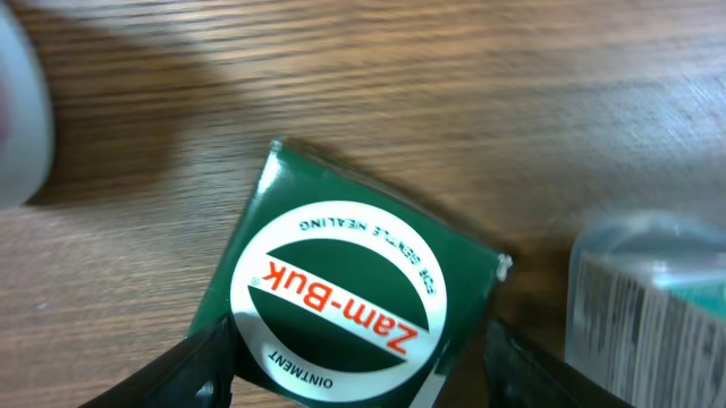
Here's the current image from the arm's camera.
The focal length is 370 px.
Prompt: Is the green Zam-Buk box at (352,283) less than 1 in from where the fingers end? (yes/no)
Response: yes

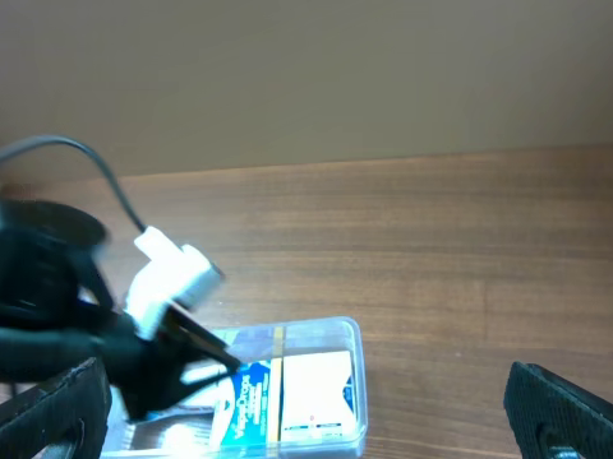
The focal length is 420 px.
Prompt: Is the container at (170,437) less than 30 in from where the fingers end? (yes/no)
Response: yes

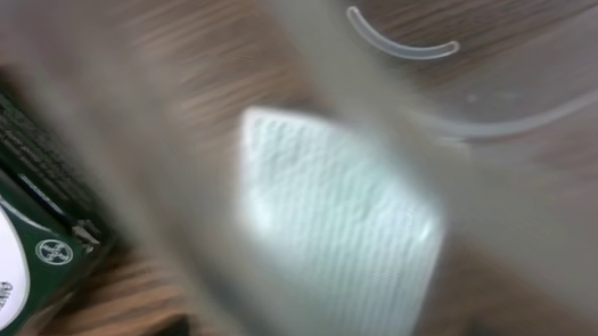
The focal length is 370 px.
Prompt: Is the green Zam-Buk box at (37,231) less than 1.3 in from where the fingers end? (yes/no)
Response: no

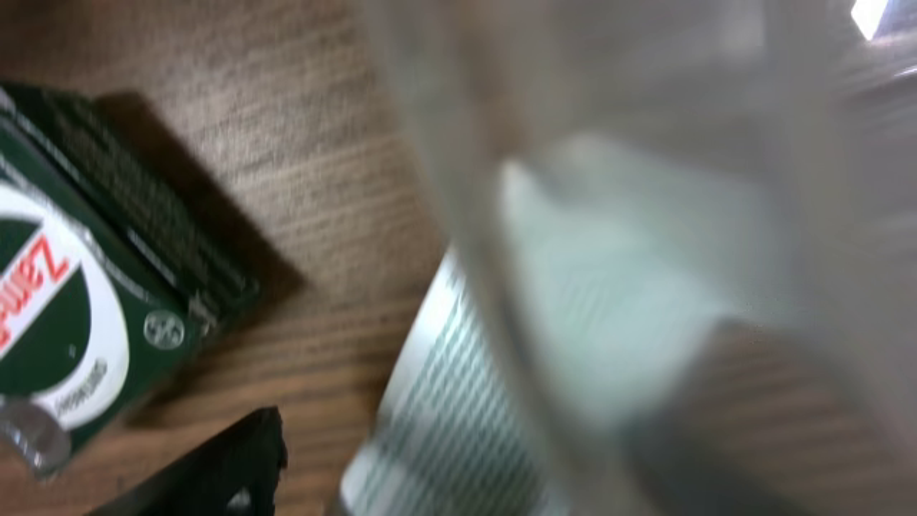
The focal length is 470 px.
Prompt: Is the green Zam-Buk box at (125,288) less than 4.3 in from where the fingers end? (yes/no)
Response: yes

